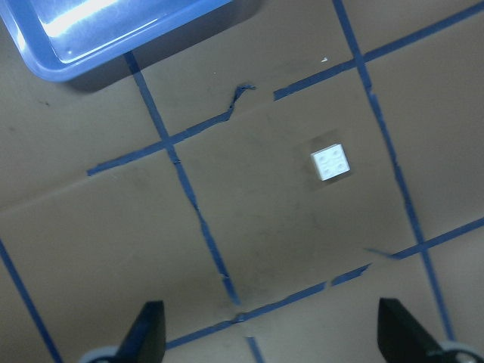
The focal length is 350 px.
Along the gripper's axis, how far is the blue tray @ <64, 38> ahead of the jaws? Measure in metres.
0.255 m
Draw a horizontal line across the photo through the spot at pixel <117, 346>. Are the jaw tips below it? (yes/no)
no
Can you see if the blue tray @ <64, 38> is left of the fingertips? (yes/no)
yes
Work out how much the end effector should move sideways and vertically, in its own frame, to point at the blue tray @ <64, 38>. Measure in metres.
left 0.214 m, up 0.192 m
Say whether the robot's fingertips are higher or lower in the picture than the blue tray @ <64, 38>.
lower
